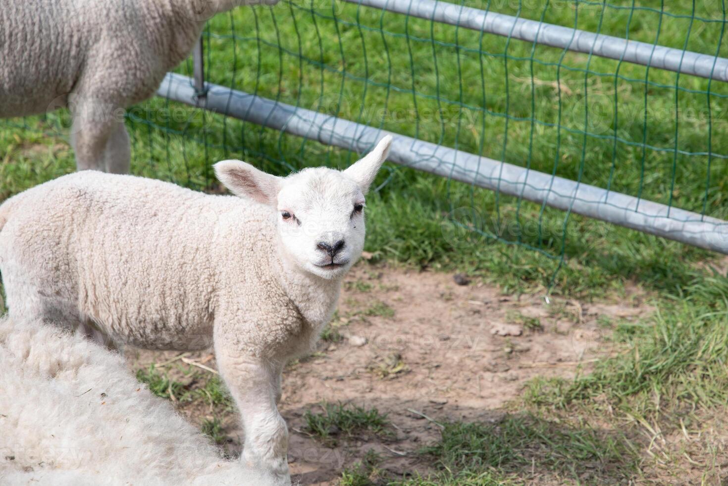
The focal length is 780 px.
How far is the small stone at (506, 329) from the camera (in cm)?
418.0
